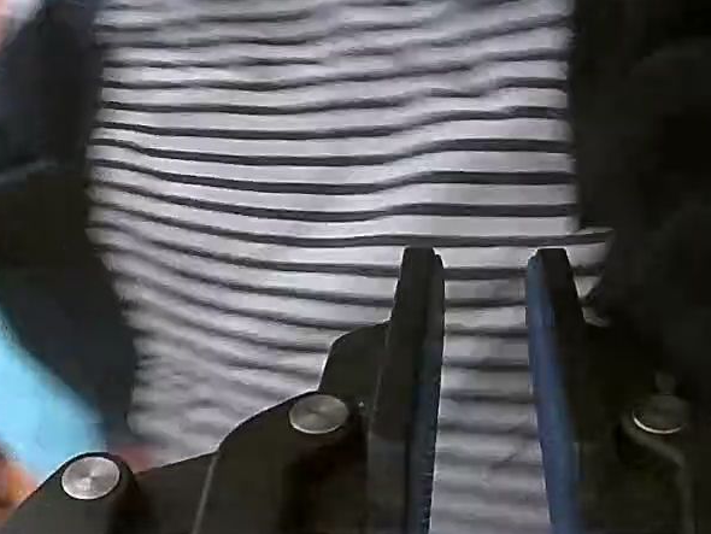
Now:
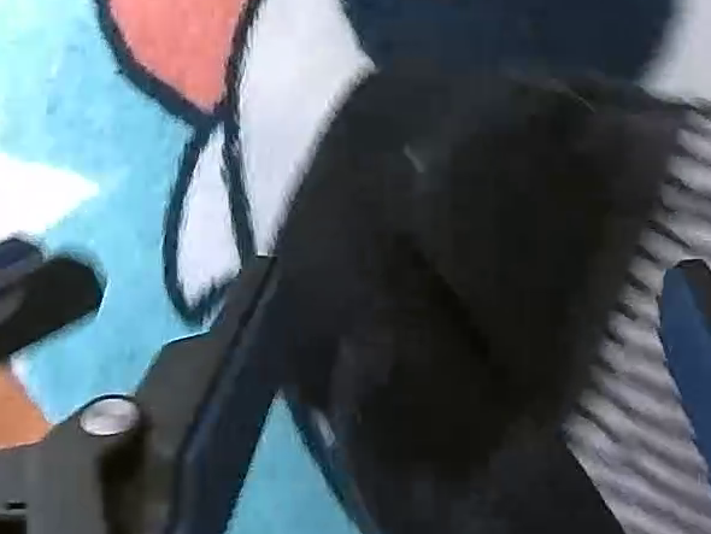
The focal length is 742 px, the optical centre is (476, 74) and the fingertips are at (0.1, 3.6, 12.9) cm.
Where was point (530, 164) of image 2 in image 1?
[31, 56]
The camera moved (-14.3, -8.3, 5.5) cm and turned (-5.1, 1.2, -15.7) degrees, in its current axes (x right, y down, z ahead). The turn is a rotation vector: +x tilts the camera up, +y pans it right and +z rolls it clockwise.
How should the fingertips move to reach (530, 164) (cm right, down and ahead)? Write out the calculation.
Match in image 1: (31, 56)
Lens distortion: too large to triangulate
Estimated depth ≈ 15.1 cm
Right of the camera = (x - centre x) × depth / focal length = (530 - 476) × 15.1 / 742 = 1.1 cm
Down from the camera = (y - centre y) × depth / focal length = (164 - 74) × 15.1 / 742 = 1.8 cm
From the fingertips = (right, down, depth) - fingertips = (1.1, 1.8, 15.1) - (0.1, 3.6, 12.9) = (1.0, -1.8, 2.2) cm
Between the fingers? no
